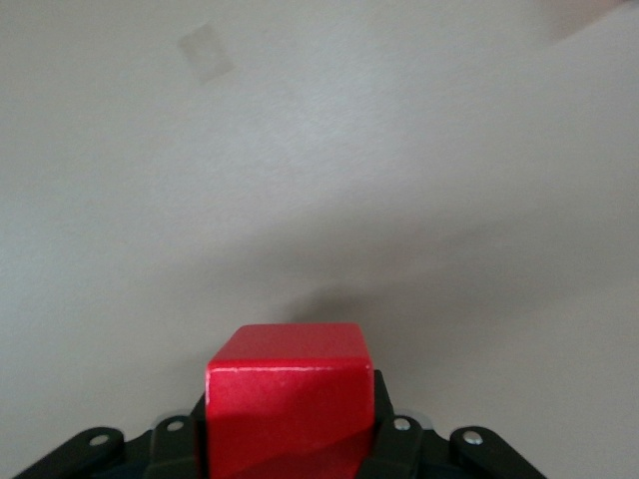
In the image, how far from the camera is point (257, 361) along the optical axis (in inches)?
4.36

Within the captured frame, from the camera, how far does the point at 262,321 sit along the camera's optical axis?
24.7cm

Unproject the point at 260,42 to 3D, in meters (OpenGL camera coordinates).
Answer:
(-0.037, 0.119, -0.226)

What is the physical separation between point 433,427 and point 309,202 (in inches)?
6.66

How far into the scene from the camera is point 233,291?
245 millimetres

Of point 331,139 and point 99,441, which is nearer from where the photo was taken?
point 99,441

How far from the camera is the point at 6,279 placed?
246 millimetres

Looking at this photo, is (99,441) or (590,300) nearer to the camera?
(99,441)

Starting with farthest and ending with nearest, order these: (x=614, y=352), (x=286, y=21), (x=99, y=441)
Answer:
1. (x=614, y=352)
2. (x=286, y=21)
3. (x=99, y=441)

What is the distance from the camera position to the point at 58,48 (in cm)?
22.8

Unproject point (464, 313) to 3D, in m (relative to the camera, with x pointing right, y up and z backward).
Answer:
(0.090, -0.044, -0.245)

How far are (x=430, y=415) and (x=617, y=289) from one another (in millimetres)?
143

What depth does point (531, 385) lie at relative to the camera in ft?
0.821

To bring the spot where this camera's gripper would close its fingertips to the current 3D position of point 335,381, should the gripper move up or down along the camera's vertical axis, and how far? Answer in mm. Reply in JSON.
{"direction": "up", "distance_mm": 23}

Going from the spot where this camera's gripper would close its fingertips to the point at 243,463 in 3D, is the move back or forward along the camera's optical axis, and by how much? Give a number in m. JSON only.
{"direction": "back", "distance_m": 0.055}

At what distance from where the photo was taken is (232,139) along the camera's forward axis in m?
0.233

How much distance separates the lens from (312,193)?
23.7 centimetres

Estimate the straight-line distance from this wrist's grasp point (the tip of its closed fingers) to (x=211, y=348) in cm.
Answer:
10.6

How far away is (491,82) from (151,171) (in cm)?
21.2

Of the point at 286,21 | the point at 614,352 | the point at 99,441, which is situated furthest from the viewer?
the point at 614,352

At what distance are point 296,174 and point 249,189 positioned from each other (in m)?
0.030

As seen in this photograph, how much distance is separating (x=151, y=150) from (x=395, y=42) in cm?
16.0

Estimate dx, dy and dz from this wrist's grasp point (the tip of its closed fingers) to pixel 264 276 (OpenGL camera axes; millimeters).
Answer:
(-26, 42, -79)

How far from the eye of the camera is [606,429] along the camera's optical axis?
0.253 m

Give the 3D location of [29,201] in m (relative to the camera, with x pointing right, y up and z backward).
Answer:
(-0.183, 0.027, -0.239)

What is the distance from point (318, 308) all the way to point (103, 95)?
0.184m

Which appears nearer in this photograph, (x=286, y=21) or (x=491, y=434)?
(x=491, y=434)
